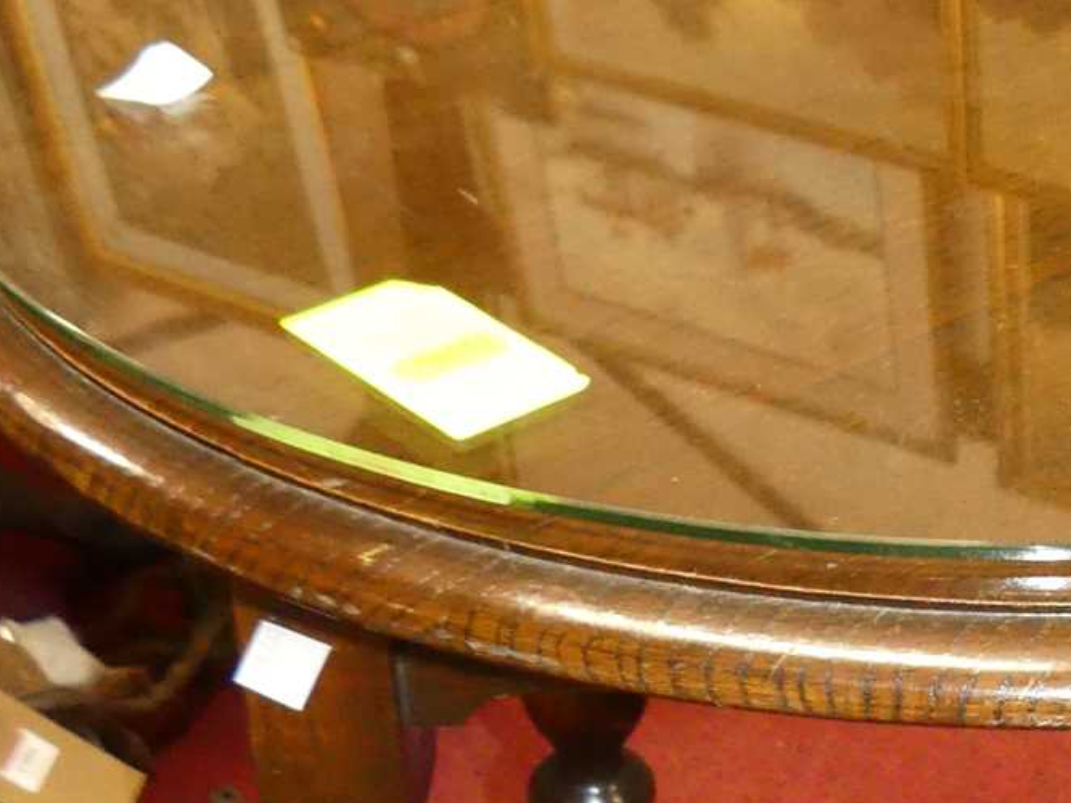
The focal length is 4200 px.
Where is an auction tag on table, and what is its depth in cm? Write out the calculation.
Position in the image: (438, 354)
Edge pixels: (293, 311), (579, 391)
Size in the image = √((579 - 293)² + (391 - 311)²) = 297 px
Physical size ≈ 8.3 cm
Distance = focal length · physical size / size in the image = 4200 · 8.3 / 297 = 117.4 cm
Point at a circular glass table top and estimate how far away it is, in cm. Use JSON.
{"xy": [965, 137], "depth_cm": 130.5}
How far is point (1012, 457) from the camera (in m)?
1.147
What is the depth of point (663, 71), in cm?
133.6
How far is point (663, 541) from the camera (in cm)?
112.3
